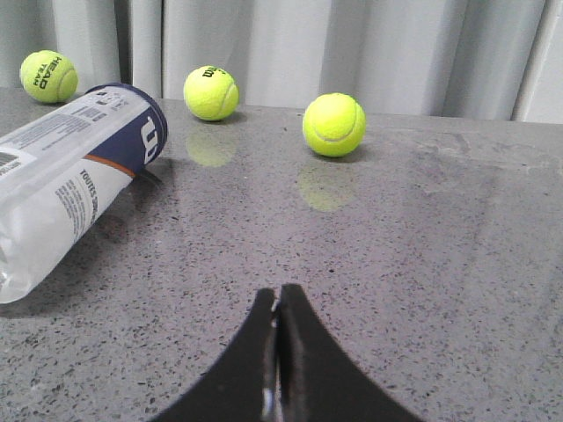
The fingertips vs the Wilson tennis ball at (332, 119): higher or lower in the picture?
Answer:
lower
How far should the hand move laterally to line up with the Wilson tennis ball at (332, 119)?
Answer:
right by 4.8 centimetres
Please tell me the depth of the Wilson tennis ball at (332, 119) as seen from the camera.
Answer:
roughly 43.1 centimetres
